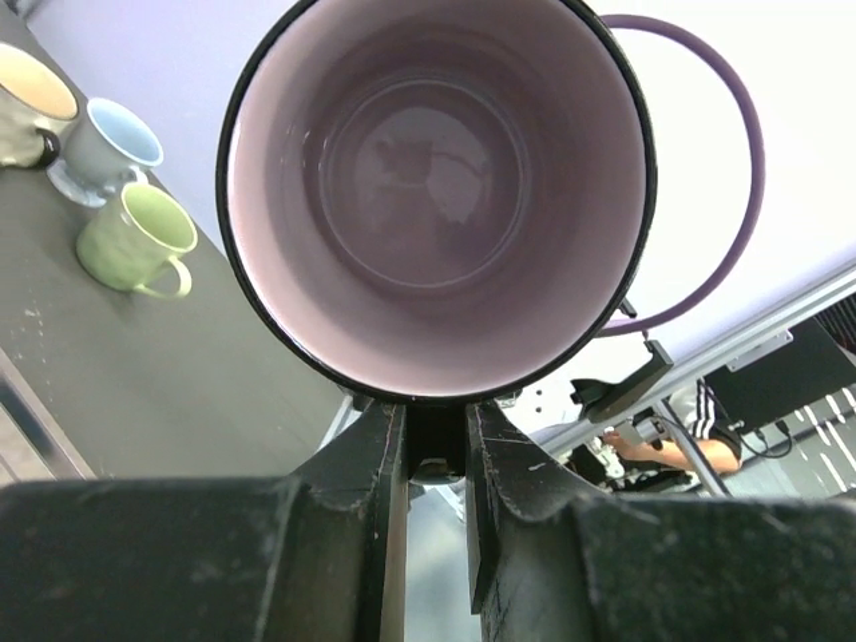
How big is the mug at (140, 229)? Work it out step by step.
True size: about 11.5 cm
Edges: (128, 290), (149, 185)
Size in the image = sqrt((149 - 128)^2 + (290 - 185)^2) = 107 px
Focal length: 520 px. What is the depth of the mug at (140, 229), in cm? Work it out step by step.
Depth = focal length * true size / size in the image = 520 * 11.5 / 107 = 55.9 cm
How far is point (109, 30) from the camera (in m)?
0.738
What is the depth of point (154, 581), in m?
0.030
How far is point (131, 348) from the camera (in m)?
0.534
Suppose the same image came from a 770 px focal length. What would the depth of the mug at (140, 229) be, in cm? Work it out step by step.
Depth = focal length * true size / size in the image = 770 * 11.5 / 107 = 82.8 cm
